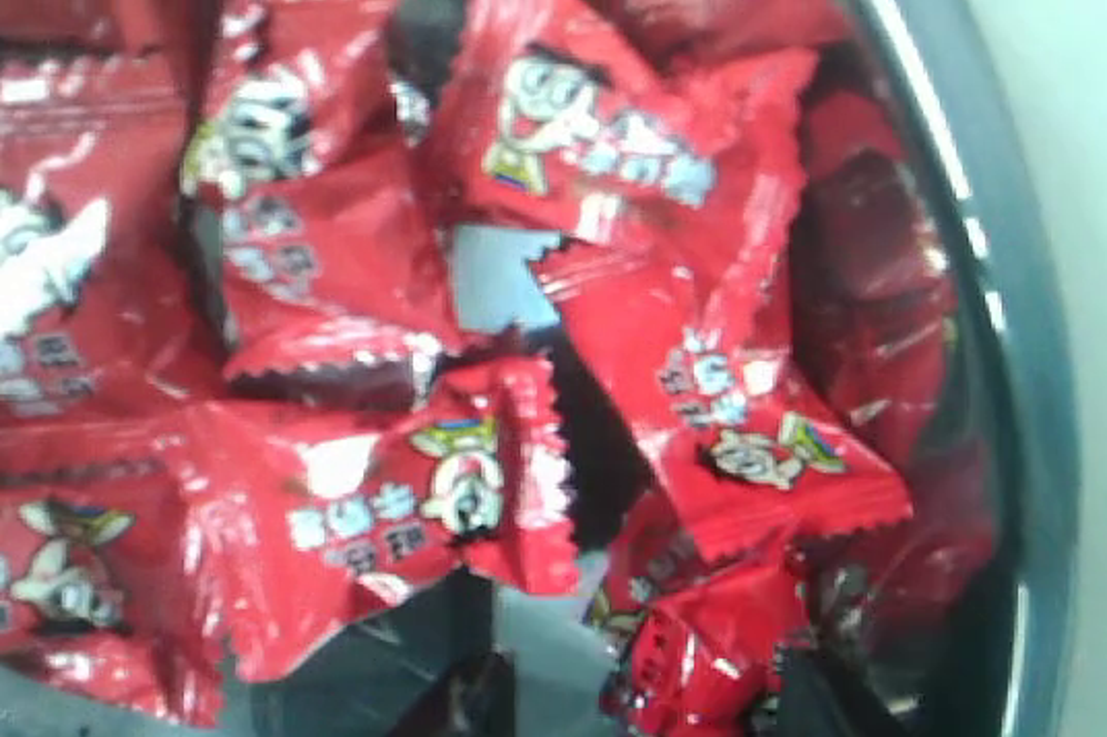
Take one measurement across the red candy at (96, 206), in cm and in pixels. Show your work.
Physical size ≈ 3.5 cm
Edge pixels: (86, 58), (110, 414)
Apparent size = √((110 − 86)² + (414 − 58)²) = 357 px
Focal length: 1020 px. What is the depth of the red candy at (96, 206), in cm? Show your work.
Distance from the camera = focal length × physical size / apparent size = 1020 × 3.5 / 357 = 10.0 cm
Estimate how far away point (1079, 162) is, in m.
0.139
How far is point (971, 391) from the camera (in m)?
0.103
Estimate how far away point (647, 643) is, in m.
0.124
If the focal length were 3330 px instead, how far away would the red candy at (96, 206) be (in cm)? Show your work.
Distance from the camera = focal length × physical size / apparent size = 3330 × 3.5 / 357 = 32.6 cm
